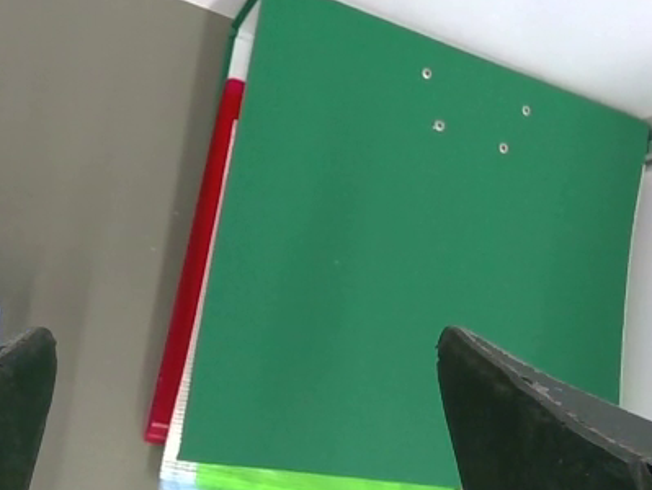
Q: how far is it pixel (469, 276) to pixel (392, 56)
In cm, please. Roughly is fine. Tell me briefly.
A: As the crow flies, pixel (469, 276) to pixel (392, 56) is 15 cm.
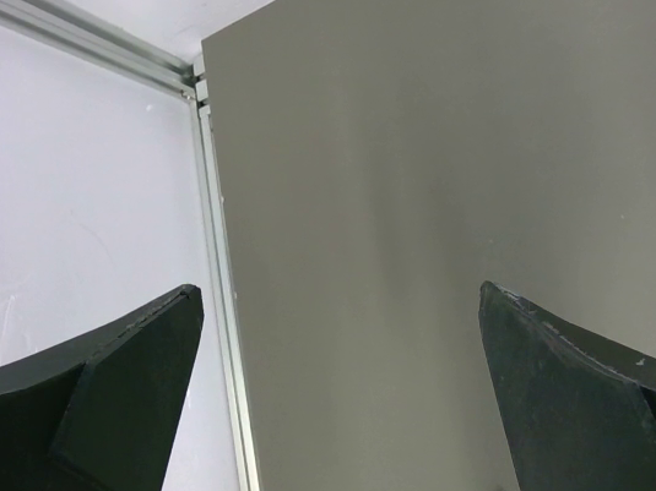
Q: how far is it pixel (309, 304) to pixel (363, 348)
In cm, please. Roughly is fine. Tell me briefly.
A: As the crow flies, pixel (309, 304) to pixel (363, 348) is 6 cm.
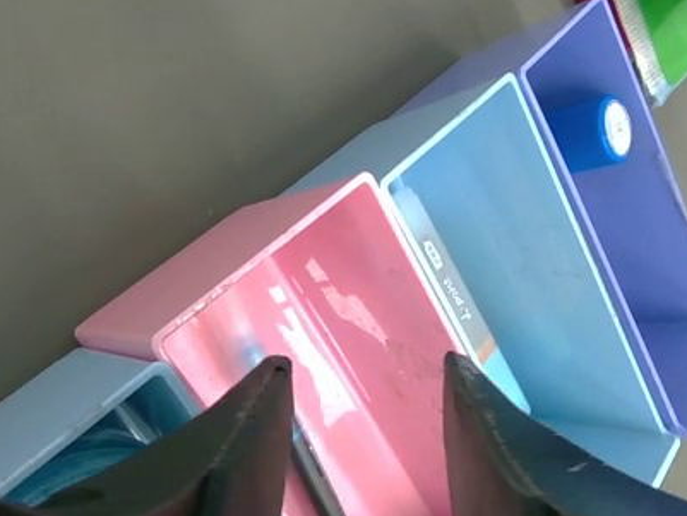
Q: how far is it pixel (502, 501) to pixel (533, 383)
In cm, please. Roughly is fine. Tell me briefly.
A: As the crow flies, pixel (502, 501) to pixel (533, 383) is 23 cm.
